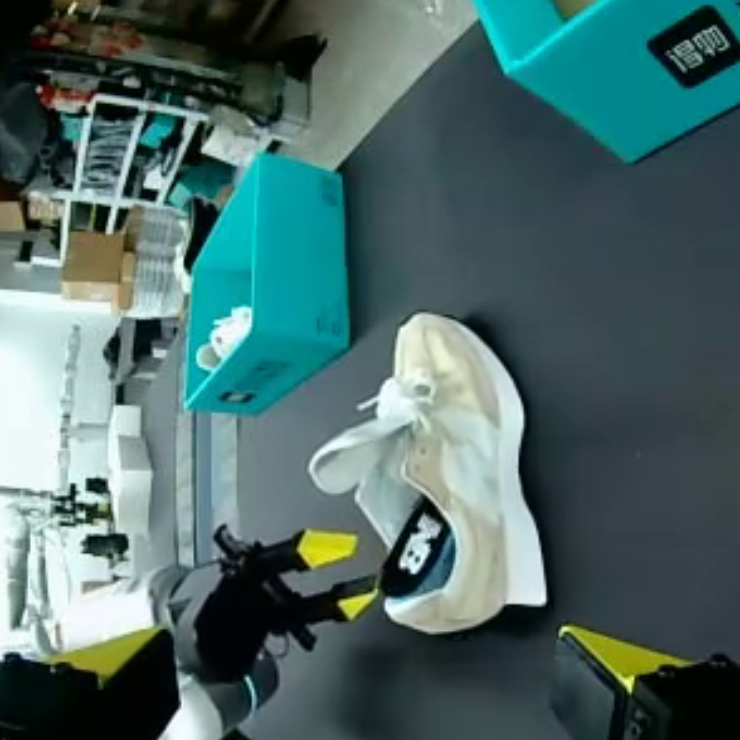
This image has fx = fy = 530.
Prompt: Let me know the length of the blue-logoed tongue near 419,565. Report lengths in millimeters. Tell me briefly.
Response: Best guess, 67 mm.

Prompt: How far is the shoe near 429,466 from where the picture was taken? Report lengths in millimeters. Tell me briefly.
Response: Depth: 386 mm.

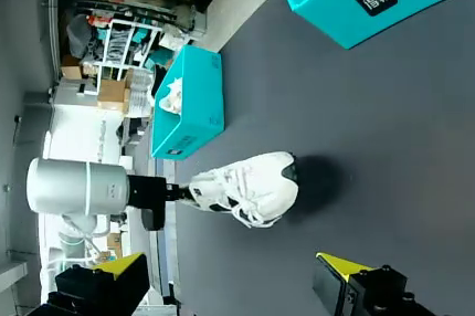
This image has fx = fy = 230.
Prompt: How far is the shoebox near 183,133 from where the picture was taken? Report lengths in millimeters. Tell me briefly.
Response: Depth: 692 mm.

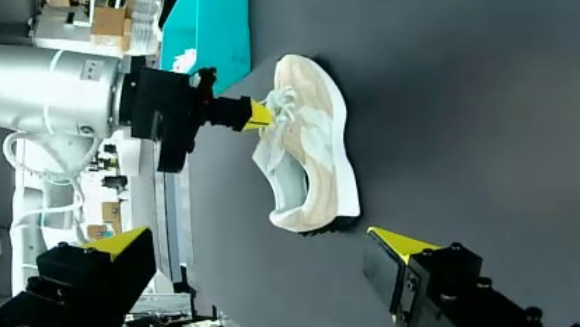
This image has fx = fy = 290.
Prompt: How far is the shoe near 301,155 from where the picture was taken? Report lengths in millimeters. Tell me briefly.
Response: Depth: 390 mm.

